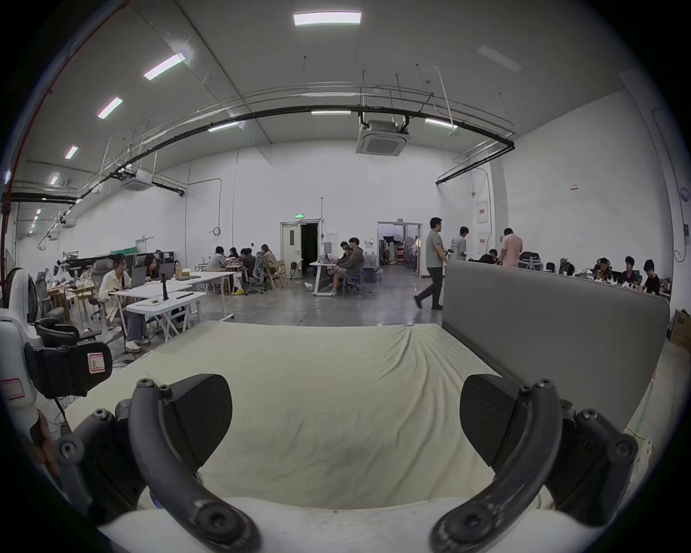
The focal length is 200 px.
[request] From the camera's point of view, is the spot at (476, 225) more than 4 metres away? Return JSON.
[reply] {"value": true}
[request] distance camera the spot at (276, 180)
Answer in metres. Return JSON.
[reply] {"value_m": 6.90}
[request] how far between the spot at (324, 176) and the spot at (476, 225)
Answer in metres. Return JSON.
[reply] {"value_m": 6.35}
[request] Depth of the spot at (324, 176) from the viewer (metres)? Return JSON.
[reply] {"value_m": 6.94}
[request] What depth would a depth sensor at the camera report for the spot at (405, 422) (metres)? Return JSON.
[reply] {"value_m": 0.57}
